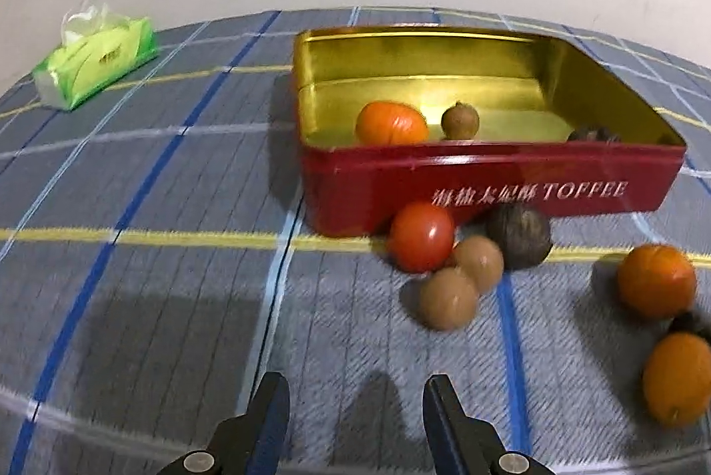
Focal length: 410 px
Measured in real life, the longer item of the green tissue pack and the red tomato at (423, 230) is the green tissue pack.
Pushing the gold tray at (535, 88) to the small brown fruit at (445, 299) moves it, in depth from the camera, closer
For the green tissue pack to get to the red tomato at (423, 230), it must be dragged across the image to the right.
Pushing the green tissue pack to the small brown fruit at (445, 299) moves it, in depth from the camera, closer
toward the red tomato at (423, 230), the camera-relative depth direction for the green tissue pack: closer
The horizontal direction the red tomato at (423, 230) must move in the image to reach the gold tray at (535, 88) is right.
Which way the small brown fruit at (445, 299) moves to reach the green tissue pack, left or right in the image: left.
